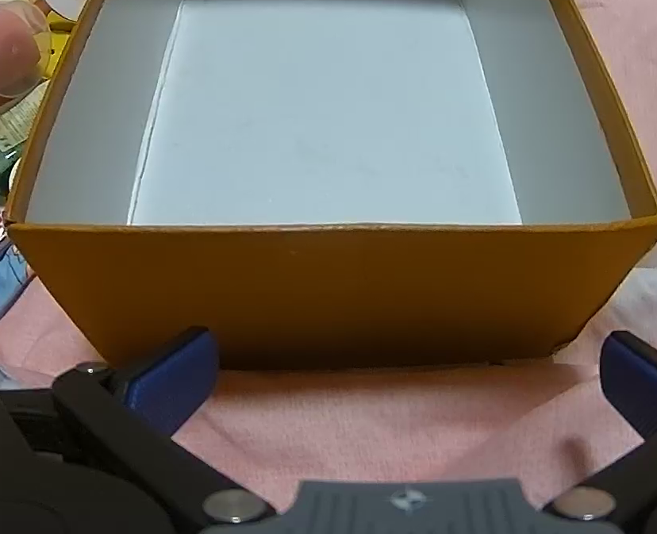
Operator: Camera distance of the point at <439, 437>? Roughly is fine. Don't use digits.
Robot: twenty-one centimetres
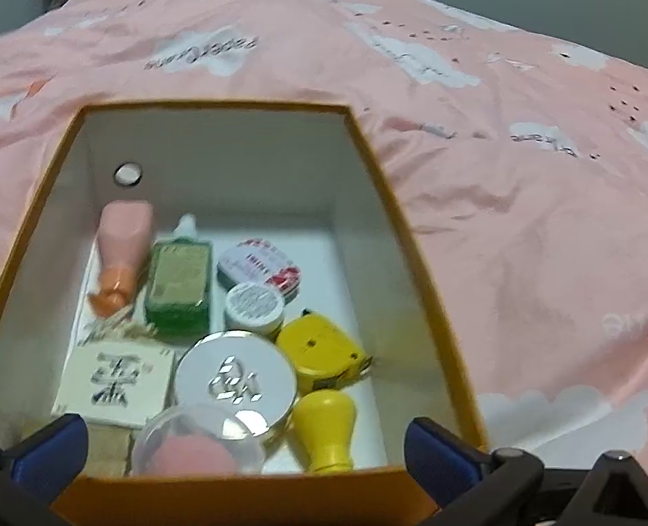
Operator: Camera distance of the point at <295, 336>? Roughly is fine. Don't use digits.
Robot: thirty-three centimetres
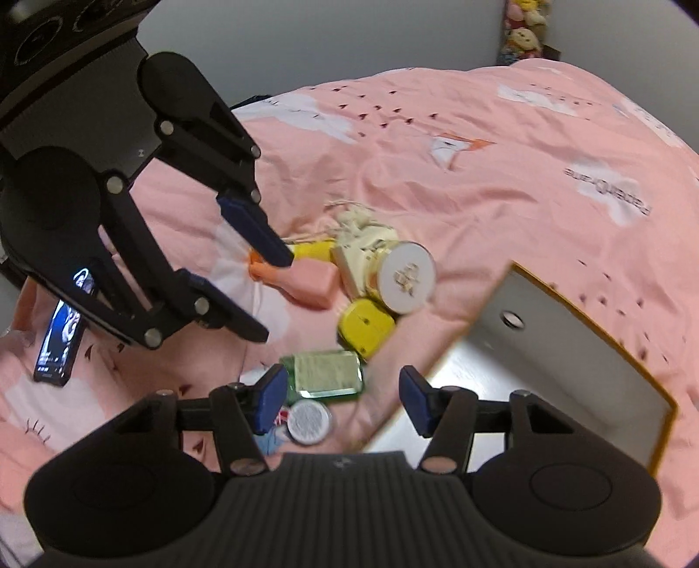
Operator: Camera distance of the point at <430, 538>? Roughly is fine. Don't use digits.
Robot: four centimetres
